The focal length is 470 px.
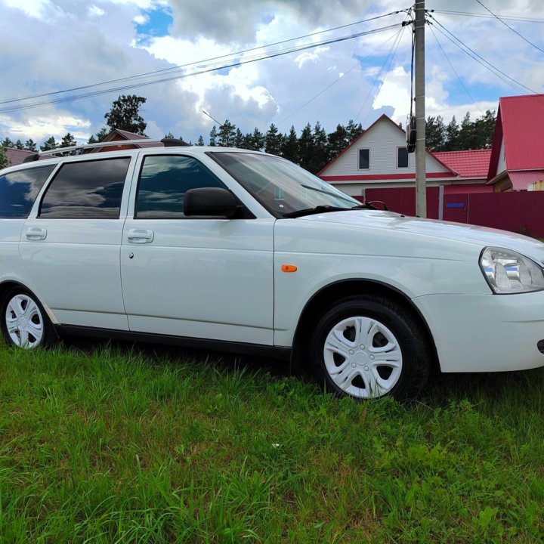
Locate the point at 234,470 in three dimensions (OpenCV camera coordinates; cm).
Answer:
(-17, 90, 212)

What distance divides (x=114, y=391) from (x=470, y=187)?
3112 cm

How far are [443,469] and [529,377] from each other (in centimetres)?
134

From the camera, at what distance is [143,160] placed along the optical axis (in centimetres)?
356

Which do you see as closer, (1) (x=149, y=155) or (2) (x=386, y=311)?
(2) (x=386, y=311)

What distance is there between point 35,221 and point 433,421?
11.1 ft

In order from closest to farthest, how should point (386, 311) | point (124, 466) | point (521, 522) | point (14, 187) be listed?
point (521, 522)
point (124, 466)
point (386, 311)
point (14, 187)

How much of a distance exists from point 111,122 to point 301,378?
73.9 metres

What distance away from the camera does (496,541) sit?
5.47ft

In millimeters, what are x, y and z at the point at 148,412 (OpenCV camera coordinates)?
(-720, 822, 2717)

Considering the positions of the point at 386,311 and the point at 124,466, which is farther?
the point at 386,311

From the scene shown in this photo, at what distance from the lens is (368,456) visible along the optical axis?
7.25ft

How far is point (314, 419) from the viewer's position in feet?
8.34

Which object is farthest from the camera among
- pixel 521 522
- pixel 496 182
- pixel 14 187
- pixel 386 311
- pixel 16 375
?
pixel 496 182

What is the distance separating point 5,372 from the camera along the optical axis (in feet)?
11.1

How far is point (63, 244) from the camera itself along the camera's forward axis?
3668 mm

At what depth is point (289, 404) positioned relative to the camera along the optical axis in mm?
2783

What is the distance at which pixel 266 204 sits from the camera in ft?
10.0

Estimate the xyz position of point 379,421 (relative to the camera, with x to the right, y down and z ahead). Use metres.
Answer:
(0.58, 0.80, 2.50)

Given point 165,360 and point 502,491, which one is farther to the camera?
point 165,360

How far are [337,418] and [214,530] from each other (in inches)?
38.2

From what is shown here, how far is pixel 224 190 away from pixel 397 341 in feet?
4.56

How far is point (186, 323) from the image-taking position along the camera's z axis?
321 centimetres
